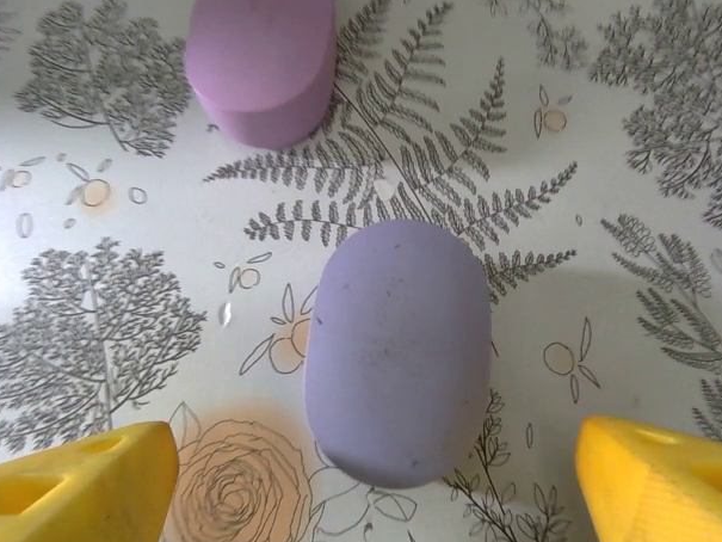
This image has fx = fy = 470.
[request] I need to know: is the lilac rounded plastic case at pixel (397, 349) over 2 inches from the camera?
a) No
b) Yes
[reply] b
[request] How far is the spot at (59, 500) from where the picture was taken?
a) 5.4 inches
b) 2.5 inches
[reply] b
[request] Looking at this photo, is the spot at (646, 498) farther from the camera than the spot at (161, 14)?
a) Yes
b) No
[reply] b
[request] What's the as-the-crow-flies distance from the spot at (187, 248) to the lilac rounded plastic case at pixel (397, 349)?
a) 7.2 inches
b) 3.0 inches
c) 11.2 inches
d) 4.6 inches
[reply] b
